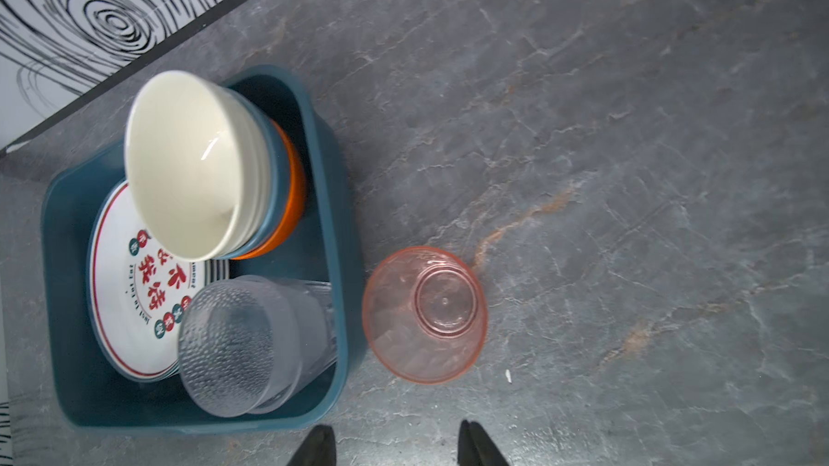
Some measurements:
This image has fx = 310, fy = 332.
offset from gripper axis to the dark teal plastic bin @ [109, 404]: 0.303 metres left, 0.188 metres down
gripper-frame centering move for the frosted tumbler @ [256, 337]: 0.076 metres left, 0.026 metres down
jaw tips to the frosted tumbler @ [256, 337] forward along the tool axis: 0.076 metres
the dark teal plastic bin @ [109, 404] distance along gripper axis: 0.171 metres
